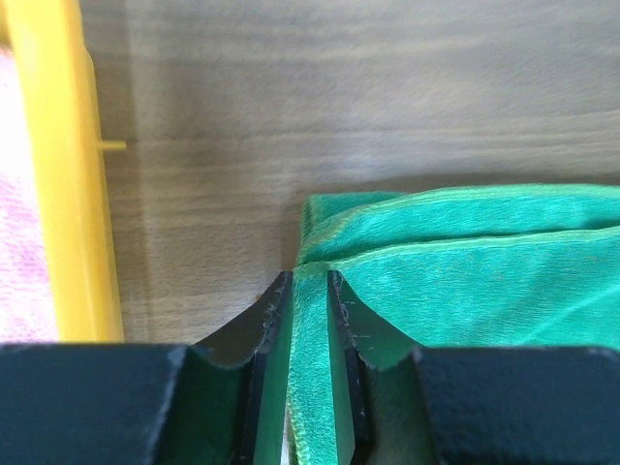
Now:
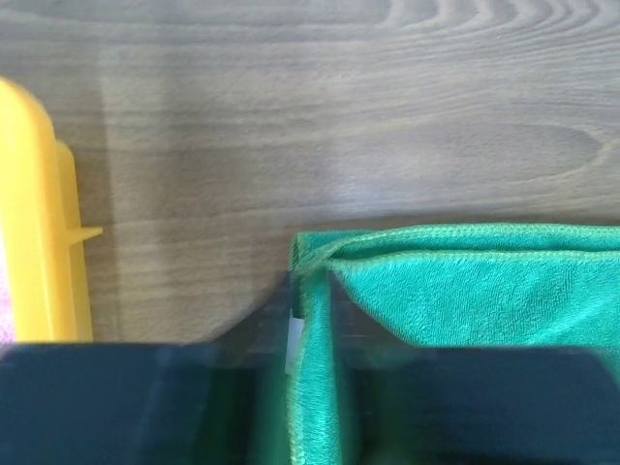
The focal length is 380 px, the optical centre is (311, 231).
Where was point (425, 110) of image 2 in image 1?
[477, 30]
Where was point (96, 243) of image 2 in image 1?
[118, 163]
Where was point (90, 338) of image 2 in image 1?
[112, 266]
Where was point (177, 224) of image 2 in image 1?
[205, 145]
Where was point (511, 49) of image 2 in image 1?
out of view
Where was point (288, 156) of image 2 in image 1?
[326, 74]
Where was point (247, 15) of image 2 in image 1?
out of view
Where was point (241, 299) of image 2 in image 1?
[271, 231]
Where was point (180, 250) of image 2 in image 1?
[208, 174]
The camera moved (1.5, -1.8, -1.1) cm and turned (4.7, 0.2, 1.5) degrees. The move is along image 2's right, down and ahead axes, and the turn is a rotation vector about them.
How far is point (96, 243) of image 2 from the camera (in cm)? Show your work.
In image 1: (118, 163)
Lens distortion: small
Without the rotation = (118, 163) rotated by (-4.7, -0.2, -1.5) degrees = (117, 200)
Disparity in y = 200 - 243 = -43 px
Pixels from centre = 200 - 231 = -31 px
Depth = (focal length · move down - pixels from centre · move ahead) / disparity = (380 · (-1.8) - (-31) · (-1.1)) / (-43) = (-684 - 34.1) / (-43) = -718.1 / (-43) = 16.7 cm
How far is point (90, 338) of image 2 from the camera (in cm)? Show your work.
In image 1: (112, 266)
Lens distortion: small
Without the rotation = (112, 266) rotated by (-4.7, -0.2, -1.5) degrees = (109, 303)
Disparity in y = 303 - 338 = -35 px
Pixels from centre = 303 - 231 = 72 px
Depth = (focal length · move down - pixels from centre · move ahead) / disparity = (380 · (-1.8) - 72 · (-1.1)) / (-35) = (-684 - (-79.2)) / (-35) = -604.8 / (-35) = 17.3 cm
